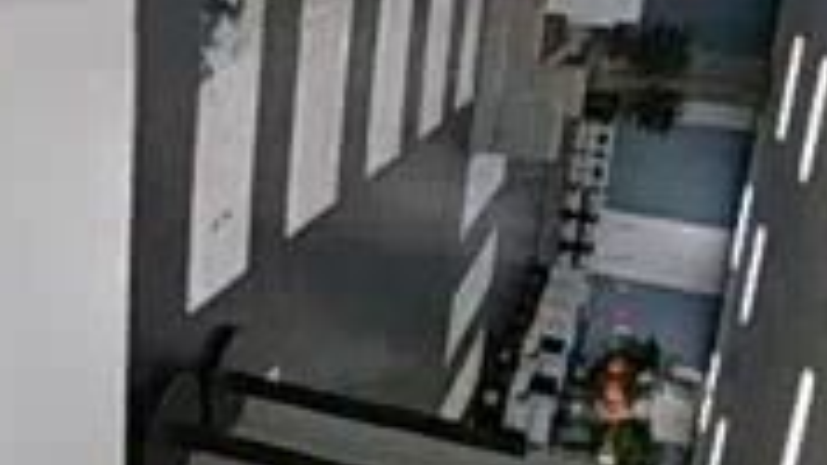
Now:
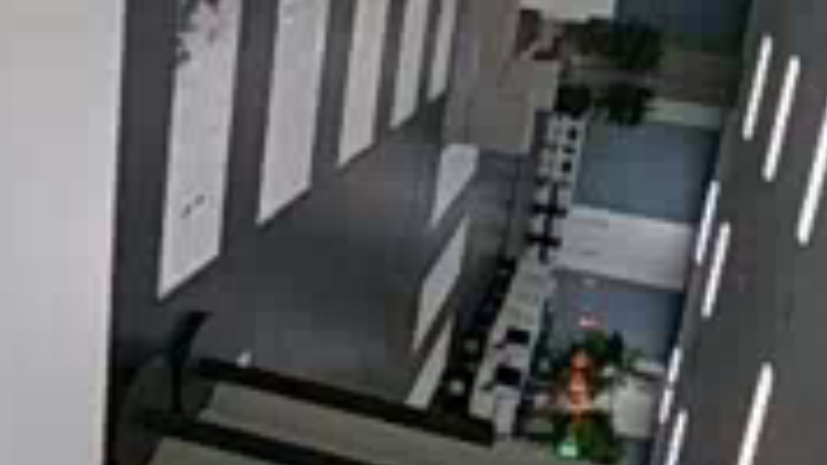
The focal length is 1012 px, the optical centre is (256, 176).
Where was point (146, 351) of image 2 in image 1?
[176, 367]
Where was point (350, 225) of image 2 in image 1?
[381, 237]
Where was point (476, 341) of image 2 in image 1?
[509, 351]
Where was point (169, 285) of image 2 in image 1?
[198, 301]
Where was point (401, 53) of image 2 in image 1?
[426, 63]
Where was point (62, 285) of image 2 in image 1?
[79, 307]
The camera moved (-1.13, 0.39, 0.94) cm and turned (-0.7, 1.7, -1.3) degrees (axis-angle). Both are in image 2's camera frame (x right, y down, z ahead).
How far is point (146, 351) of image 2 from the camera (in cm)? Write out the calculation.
Same point in image 1: (176, 367)
Lens distortion: small
With the camera's turn undone = (176, 367) rotated by (0.7, -1.7, 1.3) degrees = (142, 353)
Shift in x = 142 − 146 = -4 px, too small to triangulate
Estimated depth ≈ 266.3 cm
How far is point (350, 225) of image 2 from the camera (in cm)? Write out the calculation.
Same point in image 1: (381, 237)
Lens distortion: small
With the camera's turn undone = (381, 237) rotated by (0.7, -1.7, 1.3) degrees = (349, 227)
Shift in y = 227 − 225 = 2 px, too small to triangulate
Estimated depth ≈ 459.7 cm
